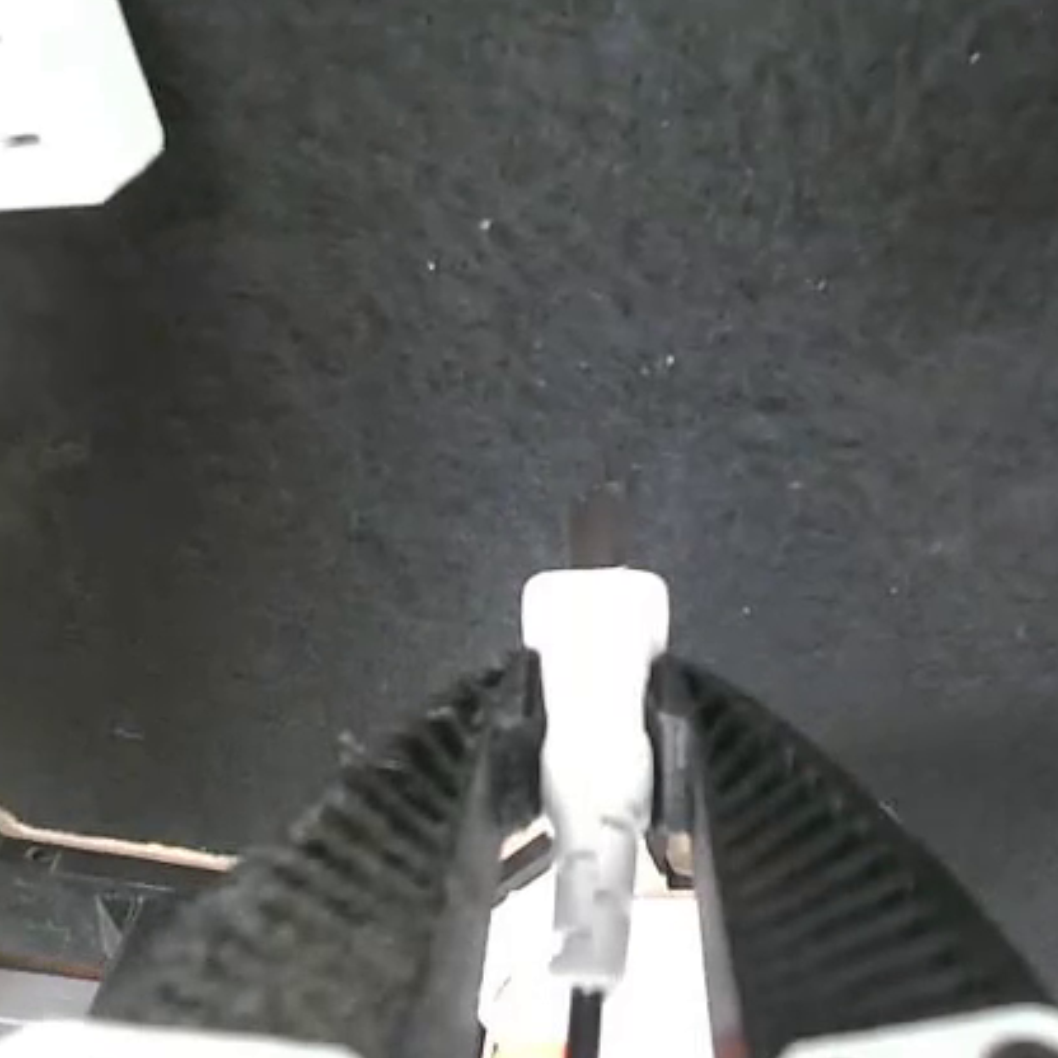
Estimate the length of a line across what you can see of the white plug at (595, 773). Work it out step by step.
Actual size ≈ 4.4 cm
Edge pixels: (595, 570), (595, 988)
Size in the image = 988 − 570 = 418 px
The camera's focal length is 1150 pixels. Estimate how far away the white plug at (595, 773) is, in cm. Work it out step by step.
Distance = focal length × actual size ÷ size in the image = 1150 × 4.4 ÷ 418 = 12.1 cm
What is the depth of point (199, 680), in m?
0.223
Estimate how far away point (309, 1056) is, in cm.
7.7
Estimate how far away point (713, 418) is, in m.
0.182
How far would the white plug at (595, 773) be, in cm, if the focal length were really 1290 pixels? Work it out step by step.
Distance = focal length × actual size ÷ size in the image = 1290 × 4.4 ÷ 418 = 13.6 cm
